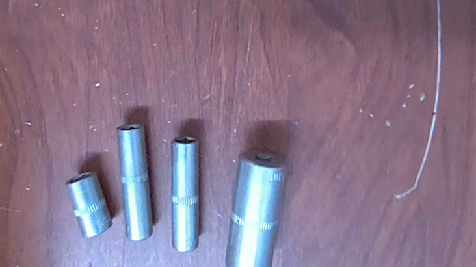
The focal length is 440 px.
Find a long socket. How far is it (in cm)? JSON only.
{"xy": [137, 199], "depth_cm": 18.6}
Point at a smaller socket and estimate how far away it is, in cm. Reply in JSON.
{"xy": [85, 186], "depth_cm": 18.6}
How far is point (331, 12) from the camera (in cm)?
17.3
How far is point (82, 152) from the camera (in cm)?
19.7
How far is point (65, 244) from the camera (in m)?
0.205
